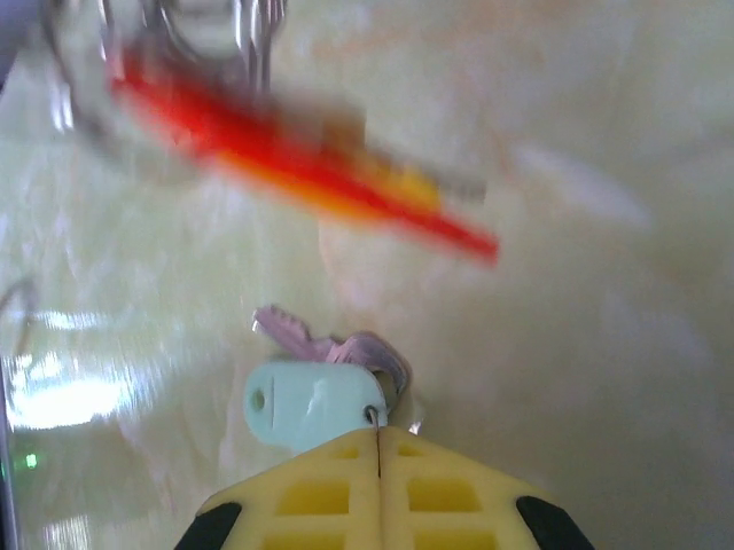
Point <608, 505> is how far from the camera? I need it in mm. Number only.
78
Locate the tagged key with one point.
<311, 401>
